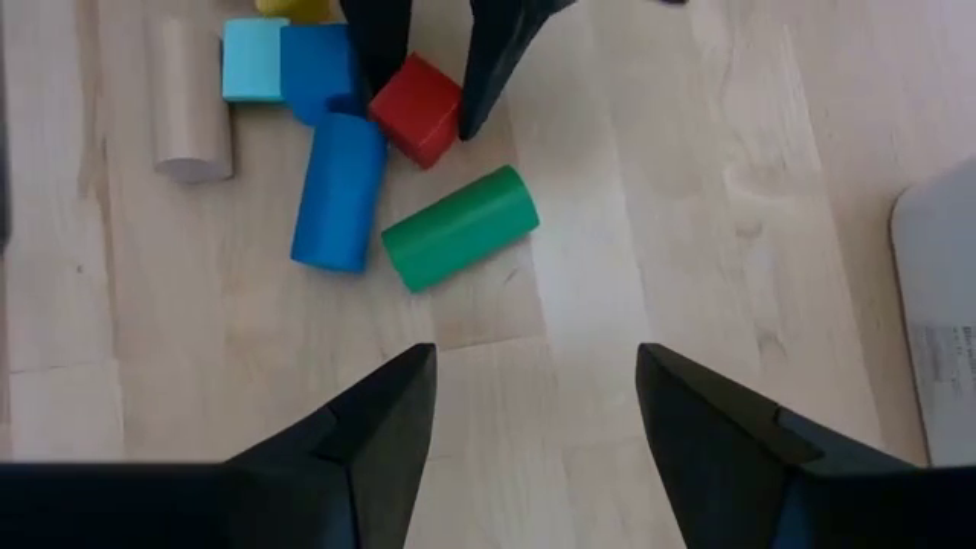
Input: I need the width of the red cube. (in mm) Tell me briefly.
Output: 36 mm or so.
